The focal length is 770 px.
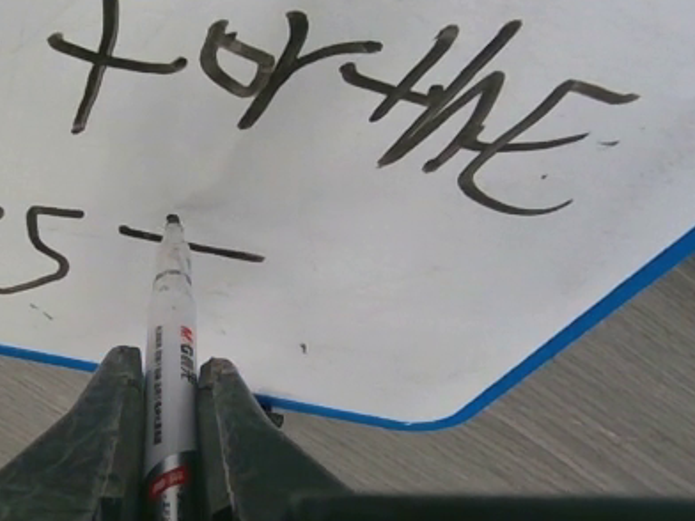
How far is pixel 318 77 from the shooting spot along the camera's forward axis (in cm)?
15.6

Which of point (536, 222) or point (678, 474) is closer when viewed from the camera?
point (536, 222)

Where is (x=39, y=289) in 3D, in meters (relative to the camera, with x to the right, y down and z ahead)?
(-0.093, 0.009, 0.220)

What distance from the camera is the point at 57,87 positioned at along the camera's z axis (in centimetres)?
15.6

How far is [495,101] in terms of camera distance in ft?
0.54

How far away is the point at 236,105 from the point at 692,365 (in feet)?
0.87

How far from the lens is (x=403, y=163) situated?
6.98 inches

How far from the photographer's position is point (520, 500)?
3.7cm

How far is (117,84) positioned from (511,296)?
0.12 meters

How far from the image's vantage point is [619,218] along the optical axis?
194mm

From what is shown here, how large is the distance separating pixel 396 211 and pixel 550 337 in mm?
74

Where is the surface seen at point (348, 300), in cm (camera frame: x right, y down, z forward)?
(-0.1, 1.1, 22.2)

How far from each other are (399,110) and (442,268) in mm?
58

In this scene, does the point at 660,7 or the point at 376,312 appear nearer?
the point at 660,7

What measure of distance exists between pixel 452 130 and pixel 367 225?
36 millimetres

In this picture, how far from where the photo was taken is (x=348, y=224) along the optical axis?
0.20 meters

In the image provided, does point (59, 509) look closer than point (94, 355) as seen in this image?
Yes

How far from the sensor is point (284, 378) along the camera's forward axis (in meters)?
0.26

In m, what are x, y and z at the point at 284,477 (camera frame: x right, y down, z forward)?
(-0.007, 0.025, 0.087)

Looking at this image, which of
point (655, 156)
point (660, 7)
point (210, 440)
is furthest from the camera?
point (655, 156)

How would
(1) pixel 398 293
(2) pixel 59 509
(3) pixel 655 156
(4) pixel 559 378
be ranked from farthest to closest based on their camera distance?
(4) pixel 559 378 > (1) pixel 398 293 > (3) pixel 655 156 > (2) pixel 59 509

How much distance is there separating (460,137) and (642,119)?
3.5 cm

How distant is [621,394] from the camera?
34.6 cm
